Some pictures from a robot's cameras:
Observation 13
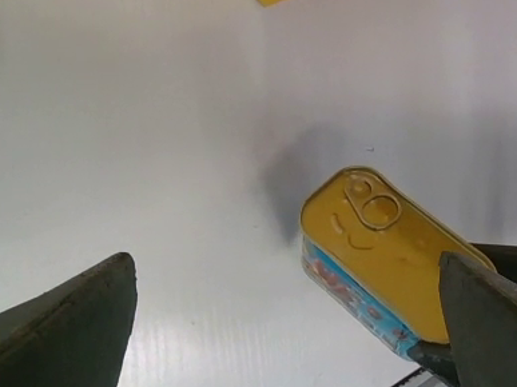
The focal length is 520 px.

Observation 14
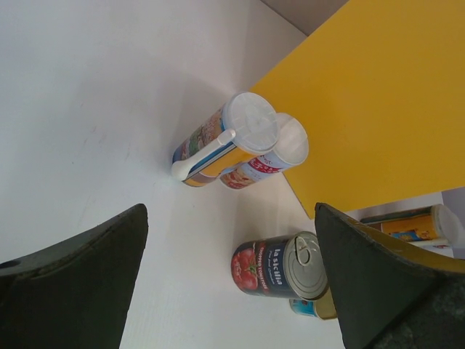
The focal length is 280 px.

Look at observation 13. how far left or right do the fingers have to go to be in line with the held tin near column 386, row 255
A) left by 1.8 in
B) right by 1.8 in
B
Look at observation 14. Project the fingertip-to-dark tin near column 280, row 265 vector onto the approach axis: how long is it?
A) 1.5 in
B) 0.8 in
A
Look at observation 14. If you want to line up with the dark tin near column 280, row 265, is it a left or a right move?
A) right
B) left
A
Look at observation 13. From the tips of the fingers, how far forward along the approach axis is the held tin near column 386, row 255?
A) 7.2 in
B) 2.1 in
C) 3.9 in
B
